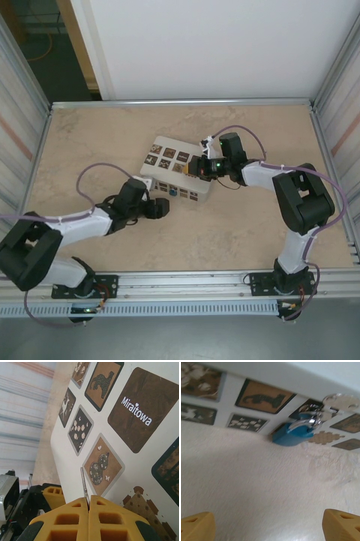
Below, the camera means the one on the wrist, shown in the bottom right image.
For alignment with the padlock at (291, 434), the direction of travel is right.
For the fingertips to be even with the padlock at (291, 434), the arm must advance 4.6 centimeters.
